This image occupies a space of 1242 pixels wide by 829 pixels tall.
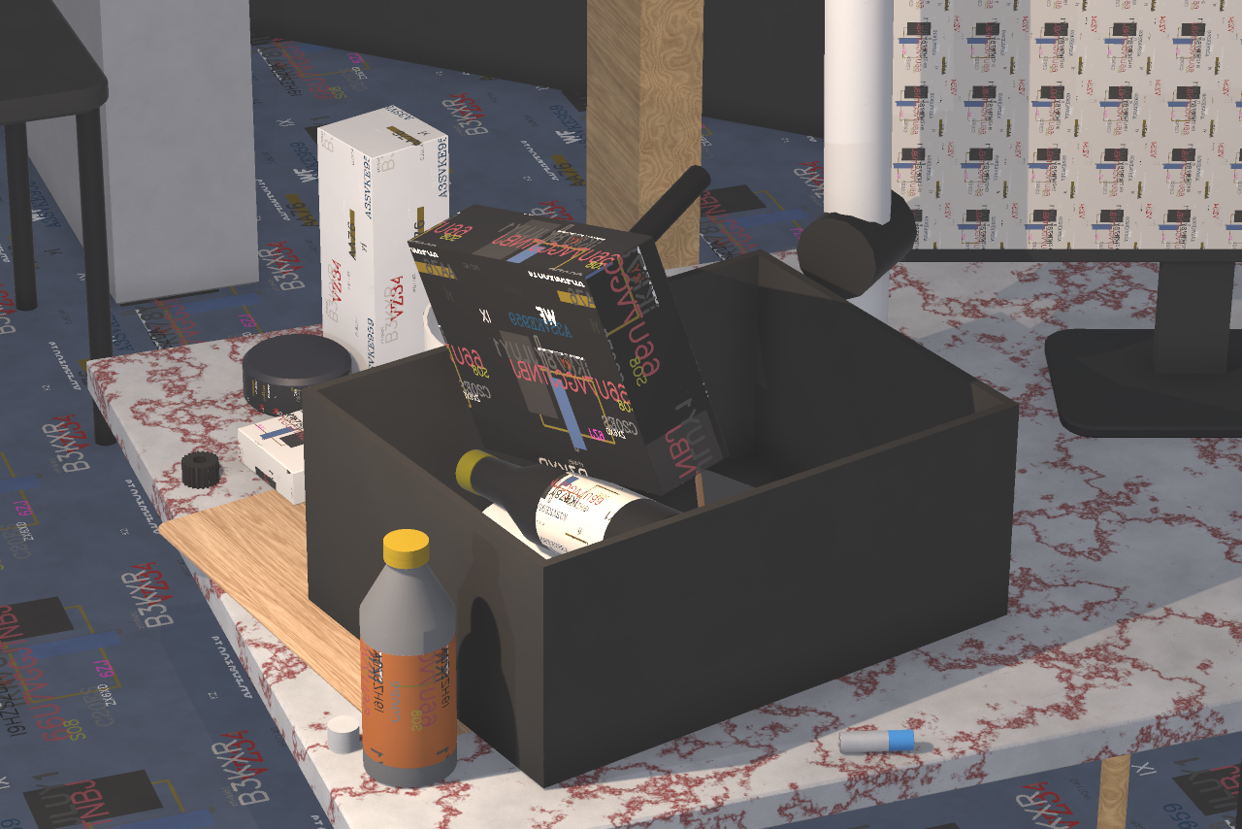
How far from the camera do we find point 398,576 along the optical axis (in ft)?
9.027

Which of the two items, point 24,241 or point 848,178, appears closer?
point 848,178

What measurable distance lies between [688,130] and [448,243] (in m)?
1.795

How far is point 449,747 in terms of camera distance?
2.810 m

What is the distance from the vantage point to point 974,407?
9.721ft

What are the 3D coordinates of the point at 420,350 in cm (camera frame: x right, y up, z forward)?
(-15.7, 5.0, 331.3)

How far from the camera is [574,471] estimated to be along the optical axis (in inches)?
114.05

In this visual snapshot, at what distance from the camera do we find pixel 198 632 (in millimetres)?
4617

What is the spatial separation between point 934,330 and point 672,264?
53.36 inches

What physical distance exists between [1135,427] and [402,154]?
1.972 ft

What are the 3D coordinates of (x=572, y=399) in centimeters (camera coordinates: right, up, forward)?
(-3.2, 1.0, 284.7)

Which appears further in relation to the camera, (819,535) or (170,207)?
(170,207)

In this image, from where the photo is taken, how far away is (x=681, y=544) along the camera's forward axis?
9.158ft

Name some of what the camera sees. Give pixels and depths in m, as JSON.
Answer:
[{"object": "cap", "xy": [343, 735], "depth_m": 2.838}, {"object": "gear", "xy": [200, 470], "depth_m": 3.161}]

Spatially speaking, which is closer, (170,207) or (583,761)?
(583,761)

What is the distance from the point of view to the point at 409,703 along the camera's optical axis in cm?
277.5

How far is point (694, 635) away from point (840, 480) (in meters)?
0.146

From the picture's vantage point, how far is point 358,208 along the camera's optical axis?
3242mm
